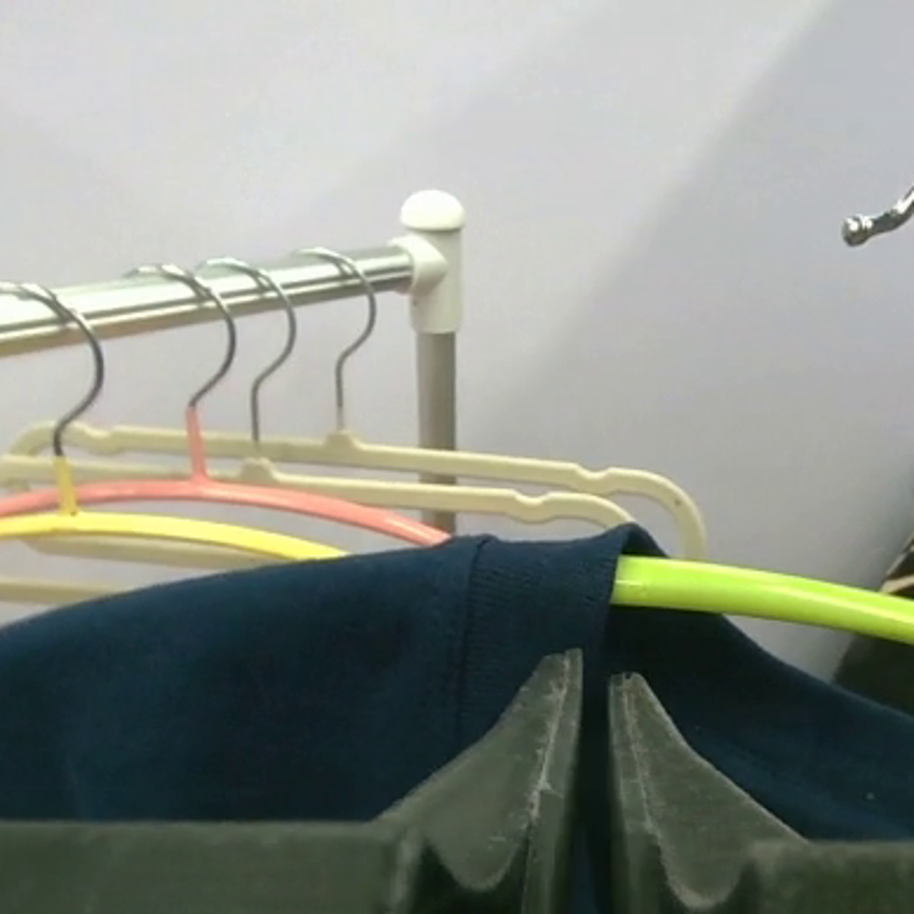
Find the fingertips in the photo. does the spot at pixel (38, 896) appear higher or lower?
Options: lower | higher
lower
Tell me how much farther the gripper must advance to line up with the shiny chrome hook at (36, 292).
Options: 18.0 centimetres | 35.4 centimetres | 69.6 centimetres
18.0 centimetres
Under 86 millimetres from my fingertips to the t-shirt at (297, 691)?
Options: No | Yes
Yes
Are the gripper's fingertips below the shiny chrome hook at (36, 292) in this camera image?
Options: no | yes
yes
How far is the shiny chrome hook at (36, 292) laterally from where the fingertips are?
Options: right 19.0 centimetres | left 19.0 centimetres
left 19.0 centimetres
